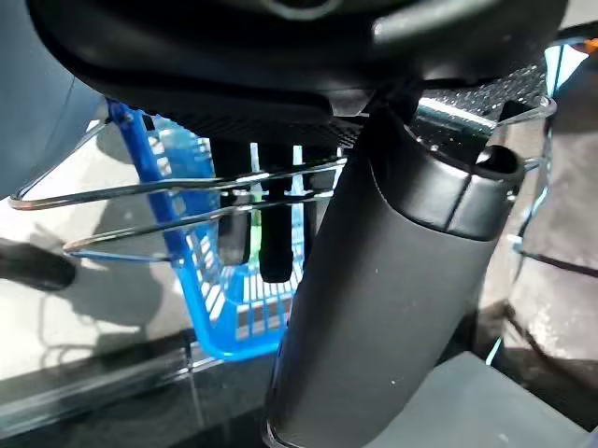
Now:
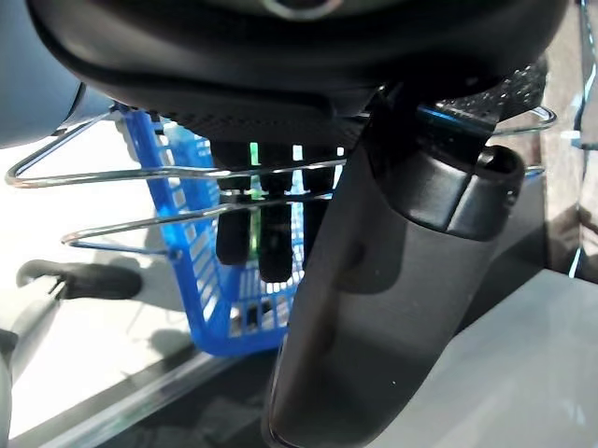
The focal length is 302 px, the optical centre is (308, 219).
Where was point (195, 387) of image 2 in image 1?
[107, 405]
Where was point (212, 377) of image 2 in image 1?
[128, 397]
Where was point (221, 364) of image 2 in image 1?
[143, 385]
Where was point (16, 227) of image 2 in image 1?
out of view
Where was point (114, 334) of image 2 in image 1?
[31, 326]
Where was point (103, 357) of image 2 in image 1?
[9, 348]
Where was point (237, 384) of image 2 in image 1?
[153, 409]
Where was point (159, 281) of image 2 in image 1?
[100, 280]
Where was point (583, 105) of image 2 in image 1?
[529, 218]
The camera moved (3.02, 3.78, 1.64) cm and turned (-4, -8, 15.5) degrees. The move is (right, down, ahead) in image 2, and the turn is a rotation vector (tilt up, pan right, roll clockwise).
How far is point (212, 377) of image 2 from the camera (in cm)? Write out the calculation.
Match in image 1: (128, 397)
Lens distortion: small
Corrected for the turn = (128, 397) rotated by (4, 8, -15.5) degrees = (231, 393)
Shift in x = 231 - 212 = 19 px
Pixels from centre = 231 - 308 = -77 px
Depth = (focal length * move right - pixels from centre * move ahead) / shift = (302 * 3.02 - (-77) * 1.64) / 19 = (912.04 - (-126.28)) / 19 = 1038.32 / 19 = 54.6 cm
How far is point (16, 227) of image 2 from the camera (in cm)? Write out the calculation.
Match in image 1: out of view, so can't triangulate
Estimated depth ≈ 50.2 cm
